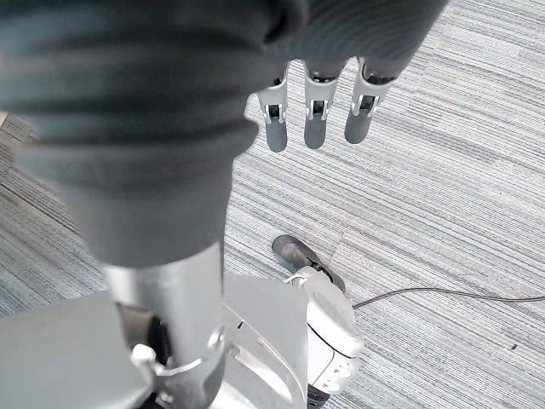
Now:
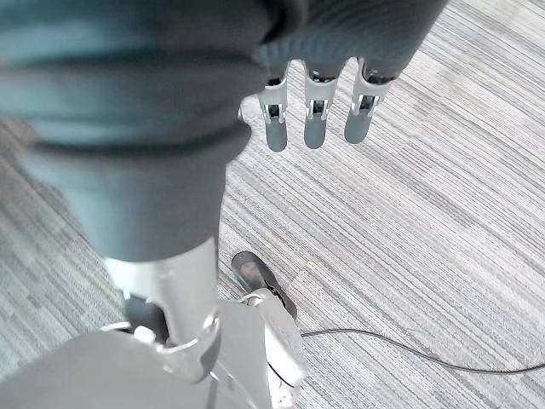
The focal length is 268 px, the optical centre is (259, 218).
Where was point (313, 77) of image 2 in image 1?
on the gripper
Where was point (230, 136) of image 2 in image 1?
on the gripper
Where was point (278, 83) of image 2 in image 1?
on the gripper
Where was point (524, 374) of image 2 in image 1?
out of view
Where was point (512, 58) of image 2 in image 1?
out of view
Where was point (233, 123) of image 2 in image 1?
on the gripper
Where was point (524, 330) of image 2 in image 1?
out of view
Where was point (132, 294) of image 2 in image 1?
on the gripper
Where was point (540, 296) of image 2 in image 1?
out of view
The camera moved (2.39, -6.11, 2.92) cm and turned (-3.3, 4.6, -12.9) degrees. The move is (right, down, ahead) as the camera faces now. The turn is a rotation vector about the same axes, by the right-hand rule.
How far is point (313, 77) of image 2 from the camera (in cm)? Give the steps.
Match in image 1: it moves with the camera, so can't triangulate
Estimated depth ~ 12.9 cm
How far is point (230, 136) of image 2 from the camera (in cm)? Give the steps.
Match in image 1: it moves with the camera, so can't triangulate
Estimated depth ~ 6.1 cm
